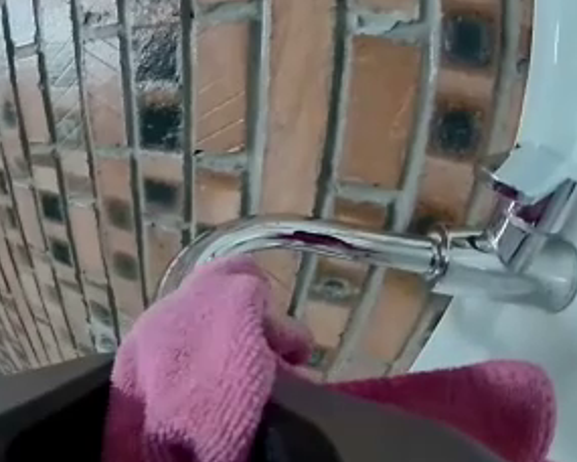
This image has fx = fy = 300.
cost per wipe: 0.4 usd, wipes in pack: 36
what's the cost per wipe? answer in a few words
0.4 usd
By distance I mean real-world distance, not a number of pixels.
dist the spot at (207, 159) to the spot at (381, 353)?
26 centimeters.
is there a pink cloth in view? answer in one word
yes
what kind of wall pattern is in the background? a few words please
brick pattern
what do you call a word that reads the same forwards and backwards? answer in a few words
a palindrome
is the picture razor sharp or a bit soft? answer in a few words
a bit soft
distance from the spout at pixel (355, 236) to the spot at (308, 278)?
12 centimeters.
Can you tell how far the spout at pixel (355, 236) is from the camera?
19 centimeters.
